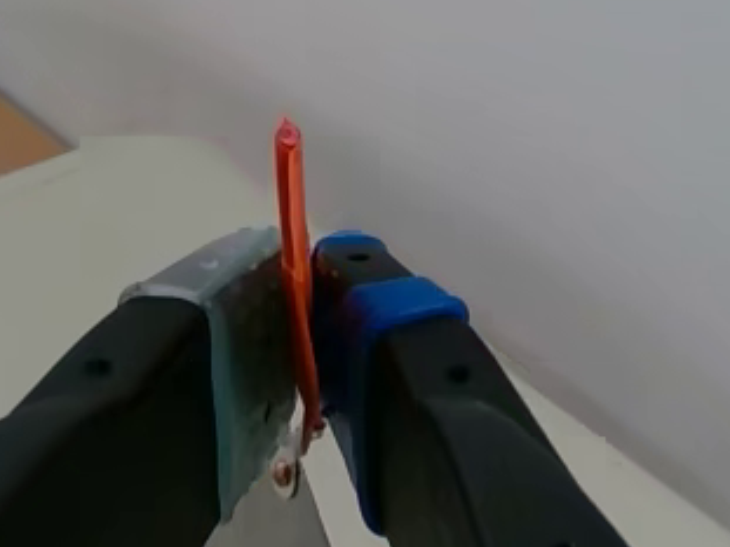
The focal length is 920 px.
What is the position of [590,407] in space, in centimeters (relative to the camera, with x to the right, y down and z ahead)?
(17.7, 10.5, 72.2)

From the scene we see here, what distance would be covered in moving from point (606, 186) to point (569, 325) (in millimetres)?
121

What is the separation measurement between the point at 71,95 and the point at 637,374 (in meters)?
0.62

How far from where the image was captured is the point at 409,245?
0.76 meters

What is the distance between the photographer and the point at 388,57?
70.2cm

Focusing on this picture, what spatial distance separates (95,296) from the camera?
1.746ft

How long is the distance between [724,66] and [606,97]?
0.265 ft

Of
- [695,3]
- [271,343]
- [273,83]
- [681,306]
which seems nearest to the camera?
[271,343]

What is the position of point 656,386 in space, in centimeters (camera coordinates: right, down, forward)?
(21.6, 8.3, 67.8)

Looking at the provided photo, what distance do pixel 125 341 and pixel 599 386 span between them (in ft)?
2.14

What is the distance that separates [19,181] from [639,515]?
424 mm

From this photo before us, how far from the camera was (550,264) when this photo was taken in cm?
69.1

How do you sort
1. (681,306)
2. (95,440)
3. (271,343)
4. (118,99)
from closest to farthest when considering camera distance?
(95,440), (271,343), (681,306), (118,99)

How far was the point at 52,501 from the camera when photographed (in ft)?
0.25

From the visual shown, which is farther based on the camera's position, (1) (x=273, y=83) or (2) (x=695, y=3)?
(1) (x=273, y=83)

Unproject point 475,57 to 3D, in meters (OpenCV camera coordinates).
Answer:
(0.080, -0.156, 0.657)

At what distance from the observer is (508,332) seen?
29.16 inches

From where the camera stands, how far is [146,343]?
0.311ft

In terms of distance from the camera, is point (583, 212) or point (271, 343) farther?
point (583, 212)

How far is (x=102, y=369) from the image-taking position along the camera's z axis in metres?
0.09

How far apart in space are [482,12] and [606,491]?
1.092 ft

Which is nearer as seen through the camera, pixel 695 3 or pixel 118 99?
pixel 695 3

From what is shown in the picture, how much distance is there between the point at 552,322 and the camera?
71.1 cm
